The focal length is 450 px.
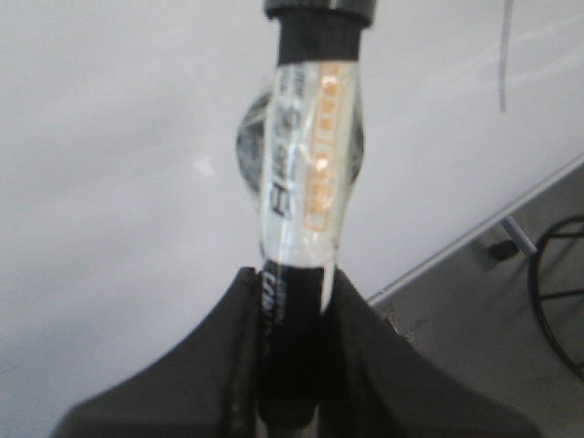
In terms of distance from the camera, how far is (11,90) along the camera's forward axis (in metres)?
0.179

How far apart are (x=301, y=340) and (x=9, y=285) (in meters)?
0.186

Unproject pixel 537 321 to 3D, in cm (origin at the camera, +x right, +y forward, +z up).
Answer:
(67.2, 123.7, -33.7)

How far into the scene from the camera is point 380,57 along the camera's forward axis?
273mm

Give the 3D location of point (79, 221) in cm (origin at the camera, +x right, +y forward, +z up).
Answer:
(-10.6, 22.3, -1.1)

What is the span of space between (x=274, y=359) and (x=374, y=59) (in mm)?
214

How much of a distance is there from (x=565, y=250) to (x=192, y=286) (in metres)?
1.361

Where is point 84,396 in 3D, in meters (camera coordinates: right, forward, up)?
(-0.134, 0.291, -0.127)

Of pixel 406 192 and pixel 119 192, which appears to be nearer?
pixel 119 192

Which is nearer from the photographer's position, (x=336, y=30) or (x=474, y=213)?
(x=336, y=30)

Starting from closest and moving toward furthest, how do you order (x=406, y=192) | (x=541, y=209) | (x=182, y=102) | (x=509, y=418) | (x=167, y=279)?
(x=509, y=418), (x=182, y=102), (x=167, y=279), (x=406, y=192), (x=541, y=209)

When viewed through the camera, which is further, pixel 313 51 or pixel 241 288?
pixel 241 288

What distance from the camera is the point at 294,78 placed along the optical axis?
86 millimetres

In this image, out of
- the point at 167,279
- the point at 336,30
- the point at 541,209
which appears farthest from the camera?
the point at 541,209

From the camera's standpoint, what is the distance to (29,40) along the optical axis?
17.4cm

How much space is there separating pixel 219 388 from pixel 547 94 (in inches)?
16.97

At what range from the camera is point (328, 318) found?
0.331 feet

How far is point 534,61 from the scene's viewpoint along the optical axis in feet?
1.188

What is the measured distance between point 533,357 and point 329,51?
1362 mm

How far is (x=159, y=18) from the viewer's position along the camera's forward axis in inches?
7.68

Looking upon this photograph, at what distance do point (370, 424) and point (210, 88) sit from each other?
0.190 m

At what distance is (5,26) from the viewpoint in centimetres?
16.7

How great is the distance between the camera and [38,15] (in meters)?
0.171
